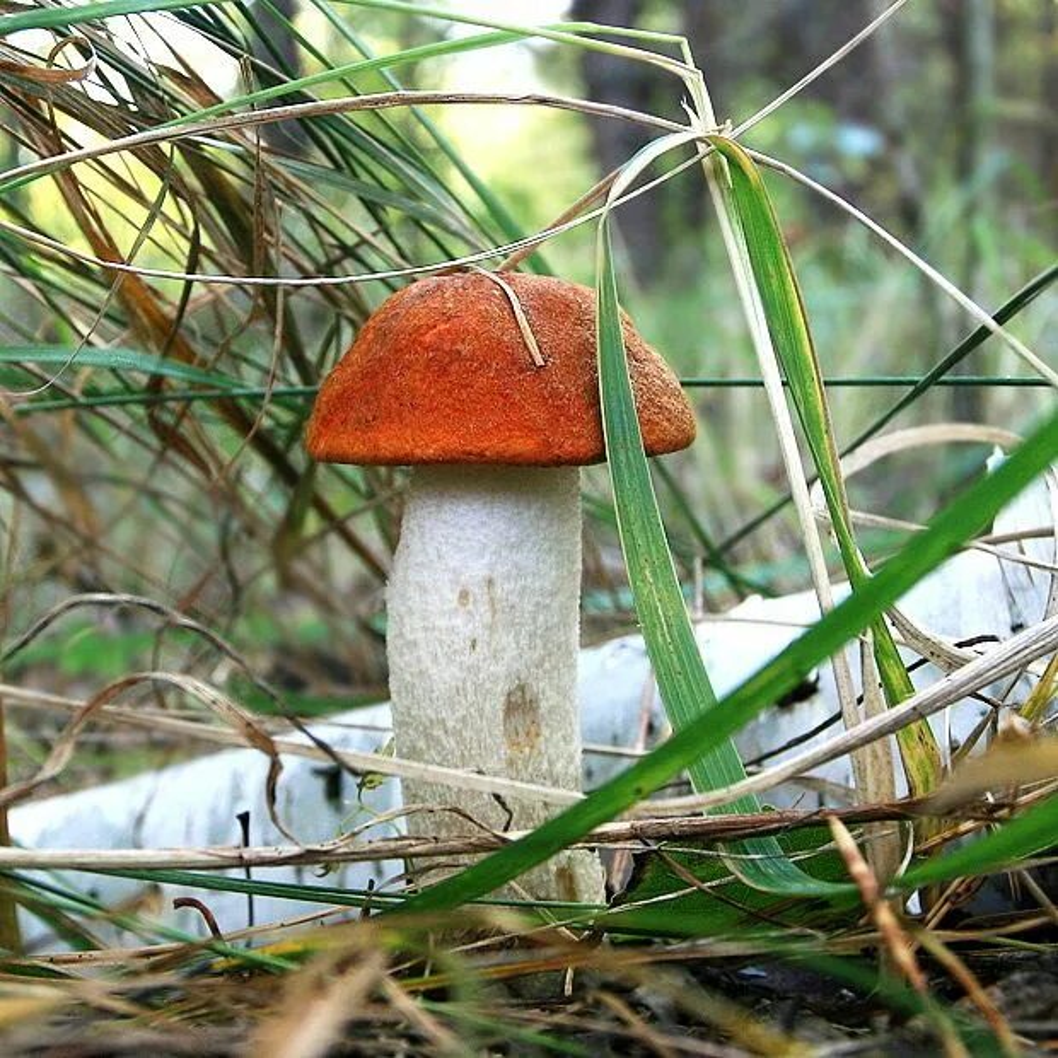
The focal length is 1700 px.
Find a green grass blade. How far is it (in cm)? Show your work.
Location: (818, 424)
Edge pixels: (731, 142), (925, 792)
Apparent span = sqrt((925 - 731)^2 + (792 - 142)^2) = 678 px
Actual span ≈ 12.6 cm
Depth = focal length * actual span / apparent span = 1700 * 12.6 / 678 = 31.6 cm
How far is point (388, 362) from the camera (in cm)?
33.2
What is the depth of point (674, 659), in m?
0.301
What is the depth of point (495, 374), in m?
0.323
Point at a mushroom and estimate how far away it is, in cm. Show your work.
Location: (487, 528)
Edge pixels: (482, 277), (528, 891)
Apparent span = sqrt((528 - 482)^2 + (891 - 277)^2) = 616 px
Actual span ≈ 12.6 cm
Depth = focal length * actual span / apparent span = 1700 * 12.6 / 616 = 34.8 cm
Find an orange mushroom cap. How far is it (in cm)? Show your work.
Location: (485, 379)
Edge pixels: (325, 383), (676, 379)
Apparent span = sqrt((676 - 325)^2 + (383 - 379)^2) = 351 px
Actual span ≈ 6.8 cm
Depth = focal length * actual span / apparent span = 1700 * 6.8 / 351 = 32.9 cm
